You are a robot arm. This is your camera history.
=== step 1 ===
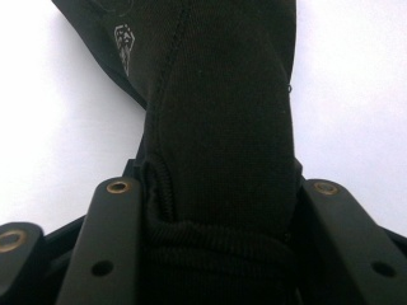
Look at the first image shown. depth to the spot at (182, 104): 7.7 cm
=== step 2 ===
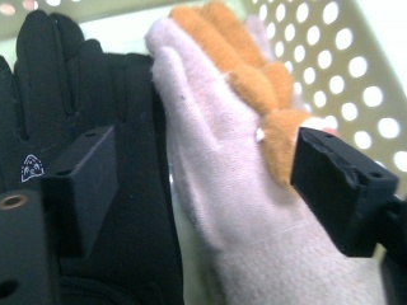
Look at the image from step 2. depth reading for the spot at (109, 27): 19.4 cm
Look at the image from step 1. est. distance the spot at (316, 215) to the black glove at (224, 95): 3.8 cm
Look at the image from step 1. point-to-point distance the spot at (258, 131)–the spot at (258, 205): 1.9 cm
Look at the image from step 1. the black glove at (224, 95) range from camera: 7.5 cm
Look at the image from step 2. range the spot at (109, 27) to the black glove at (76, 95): 7.4 cm
